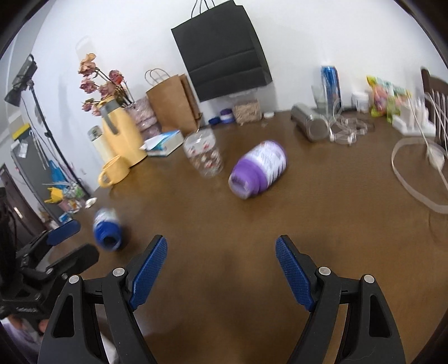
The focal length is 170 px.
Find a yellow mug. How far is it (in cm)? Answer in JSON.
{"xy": [115, 170], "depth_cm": 54.9}
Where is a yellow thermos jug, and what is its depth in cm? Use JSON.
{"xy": [122, 134], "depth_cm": 56.8}
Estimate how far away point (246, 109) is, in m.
0.553
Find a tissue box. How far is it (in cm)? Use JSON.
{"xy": [161, 146], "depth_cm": 55.7}
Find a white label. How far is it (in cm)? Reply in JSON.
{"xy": [268, 156], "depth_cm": 26.5}
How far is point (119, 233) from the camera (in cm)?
28.5
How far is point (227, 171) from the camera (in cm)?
37.4
